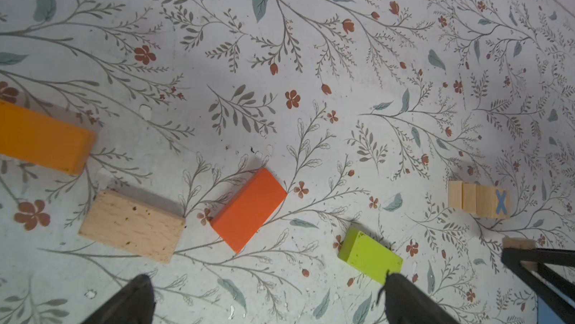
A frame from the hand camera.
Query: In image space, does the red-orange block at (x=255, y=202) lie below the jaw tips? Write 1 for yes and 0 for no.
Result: 0
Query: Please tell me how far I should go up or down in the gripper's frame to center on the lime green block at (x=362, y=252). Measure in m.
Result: Down by 0.090 metres
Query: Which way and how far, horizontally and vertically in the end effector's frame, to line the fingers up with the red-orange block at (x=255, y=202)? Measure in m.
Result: Left by 0.013 metres and down by 0.034 metres
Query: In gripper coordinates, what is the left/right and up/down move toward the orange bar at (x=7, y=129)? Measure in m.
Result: Left by 0.159 metres and up by 0.032 metres
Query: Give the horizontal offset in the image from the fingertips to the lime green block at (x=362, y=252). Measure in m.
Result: Right by 0.084 metres
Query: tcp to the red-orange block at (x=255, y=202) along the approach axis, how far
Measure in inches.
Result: 3.7 inches
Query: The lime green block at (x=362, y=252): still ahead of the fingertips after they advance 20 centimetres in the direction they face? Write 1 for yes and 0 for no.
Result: 0
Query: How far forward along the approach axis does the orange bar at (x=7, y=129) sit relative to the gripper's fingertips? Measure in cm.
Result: 7.7 centimetres
